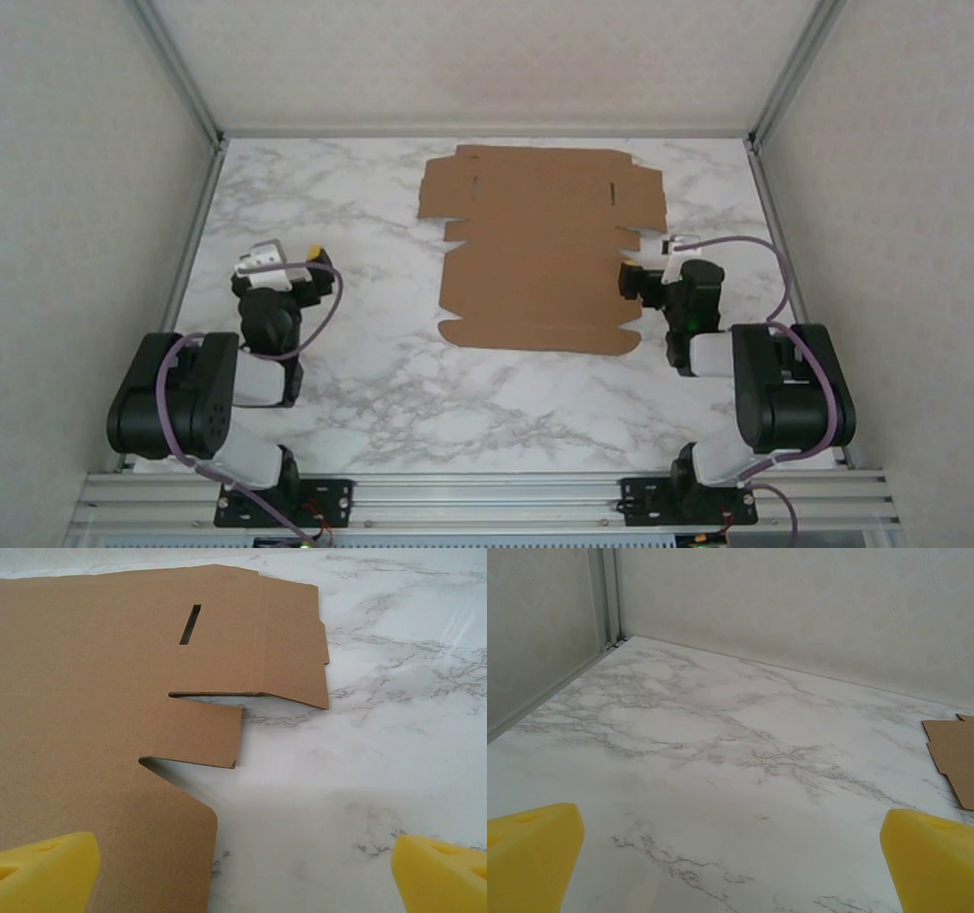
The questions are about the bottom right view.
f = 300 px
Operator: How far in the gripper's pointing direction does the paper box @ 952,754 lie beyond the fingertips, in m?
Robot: I'd say 0.215 m.
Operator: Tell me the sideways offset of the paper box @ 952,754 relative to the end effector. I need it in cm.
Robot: Roughly 25.1 cm to the right for the paper box @ 952,754.
